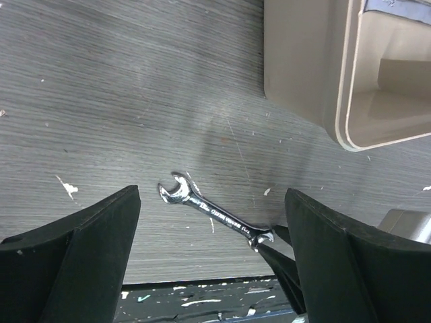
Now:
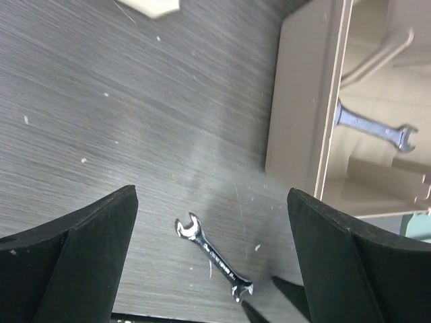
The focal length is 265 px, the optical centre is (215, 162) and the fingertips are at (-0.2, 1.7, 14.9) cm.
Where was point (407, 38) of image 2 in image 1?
out of view
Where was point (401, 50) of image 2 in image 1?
out of view
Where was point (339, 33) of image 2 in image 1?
out of view
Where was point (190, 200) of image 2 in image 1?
[170, 146]
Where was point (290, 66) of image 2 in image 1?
out of view
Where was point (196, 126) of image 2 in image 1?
[155, 41]
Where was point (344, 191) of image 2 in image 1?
[374, 107]
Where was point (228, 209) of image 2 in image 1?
[223, 151]
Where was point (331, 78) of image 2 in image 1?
out of view
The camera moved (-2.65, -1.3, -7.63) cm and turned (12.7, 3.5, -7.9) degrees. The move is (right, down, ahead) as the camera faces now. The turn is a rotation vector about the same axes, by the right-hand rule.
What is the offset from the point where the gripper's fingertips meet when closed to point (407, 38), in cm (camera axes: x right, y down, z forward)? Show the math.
Match in image 1: out of view, so can't triangulate
Depth by eye ≈ 17.6 cm
Right of the camera ≈ 12.9 cm
Down from the camera ≈ -8.3 cm
From the fingertips = (right, down, depth) - fingertips = (12.9, -8.3, 17.6) - (-0.2, 1.7, 14.9) = (13.1, -10.0, 2.7) cm
Between the fingers? no
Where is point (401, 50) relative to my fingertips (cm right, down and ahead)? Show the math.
Match in image 1: out of view, so can't triangulate
Depth by eye ≈ 18.2 cm
Right of the camera ≈ 12.9 cm
Down from the camera ≈ -7.8 cm
From the fingertips = (right, down, depth) - fingertips = (12.9, -7.8, 18.2) - (-0.2, 1.7, 14.9) = (13.1, -9.5, 3.3) cm
Between the fingers? no
